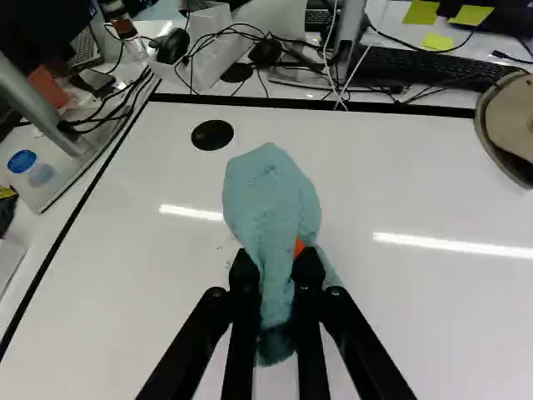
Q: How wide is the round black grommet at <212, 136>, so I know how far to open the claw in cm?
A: approx. 8.7cm
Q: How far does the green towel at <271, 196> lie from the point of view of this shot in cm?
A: approx. 12.9cm
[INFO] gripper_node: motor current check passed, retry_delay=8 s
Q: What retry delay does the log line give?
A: 8 s
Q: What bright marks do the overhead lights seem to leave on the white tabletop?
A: Bright white streaks
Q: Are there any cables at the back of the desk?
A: Yes, several cables
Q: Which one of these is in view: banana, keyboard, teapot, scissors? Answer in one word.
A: Keyboard
